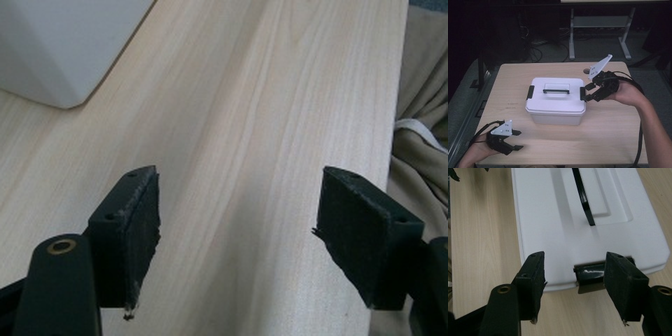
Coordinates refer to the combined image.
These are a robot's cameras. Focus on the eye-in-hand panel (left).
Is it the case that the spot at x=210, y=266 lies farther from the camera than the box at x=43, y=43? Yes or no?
Yes.
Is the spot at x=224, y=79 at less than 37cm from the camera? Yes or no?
Yes.
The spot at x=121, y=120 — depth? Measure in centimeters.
That's 17.6cm.
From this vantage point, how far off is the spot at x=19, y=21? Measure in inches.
Somewhere near 4.3in.
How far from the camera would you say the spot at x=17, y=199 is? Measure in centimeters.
Around 15.7cm.
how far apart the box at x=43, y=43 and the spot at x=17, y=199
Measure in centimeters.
8.5cm or so.
